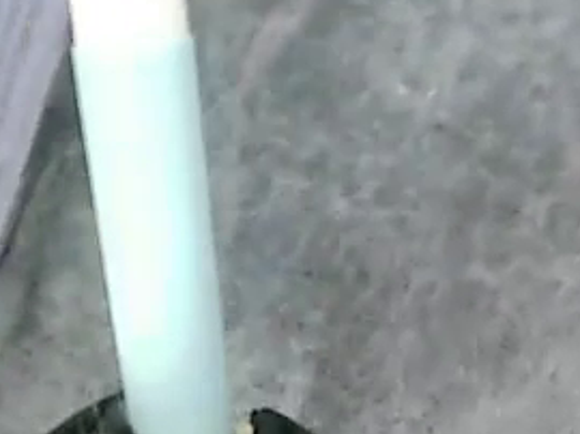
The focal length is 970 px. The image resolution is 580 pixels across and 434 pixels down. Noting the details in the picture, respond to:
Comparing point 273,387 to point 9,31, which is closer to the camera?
point 9,31

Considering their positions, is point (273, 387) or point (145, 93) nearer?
point (145, 93)

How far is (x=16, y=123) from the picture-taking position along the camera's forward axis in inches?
4.67

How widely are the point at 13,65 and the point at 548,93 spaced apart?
0.07m

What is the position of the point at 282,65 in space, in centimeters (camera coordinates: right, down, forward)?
(-0.1, -2.0, 13.1)

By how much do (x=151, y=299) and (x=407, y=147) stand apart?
4.6 centimetres

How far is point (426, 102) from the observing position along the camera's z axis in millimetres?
134

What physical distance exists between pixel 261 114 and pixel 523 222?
1.60 inches

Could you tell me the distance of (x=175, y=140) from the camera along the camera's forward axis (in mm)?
103

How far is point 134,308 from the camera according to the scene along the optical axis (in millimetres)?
109

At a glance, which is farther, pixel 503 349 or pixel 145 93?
pixel 503 349

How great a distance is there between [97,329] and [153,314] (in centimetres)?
3.8

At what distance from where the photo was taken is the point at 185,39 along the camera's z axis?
0.337 ft

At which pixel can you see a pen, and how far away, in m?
[140,194], 0.104 m

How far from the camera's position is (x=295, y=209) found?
0.14m

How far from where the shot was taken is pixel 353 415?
5.89 inches

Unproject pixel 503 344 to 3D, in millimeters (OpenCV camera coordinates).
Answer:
(32, 19, 146)

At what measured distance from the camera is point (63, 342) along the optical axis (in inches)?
5.69
